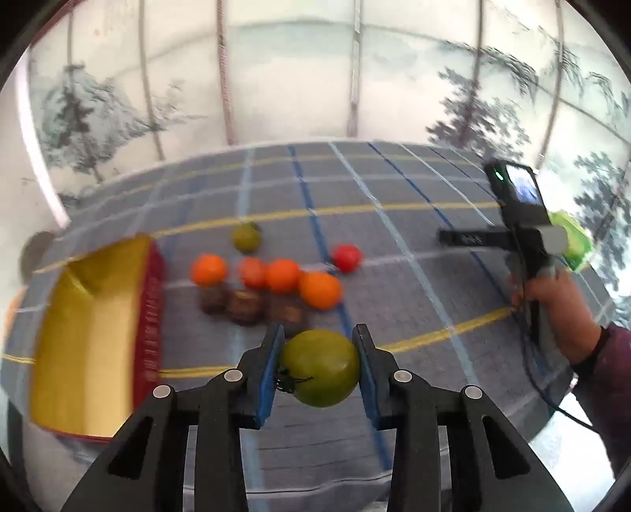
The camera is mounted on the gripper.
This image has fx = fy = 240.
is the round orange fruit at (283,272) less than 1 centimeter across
No
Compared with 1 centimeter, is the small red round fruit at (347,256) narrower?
No
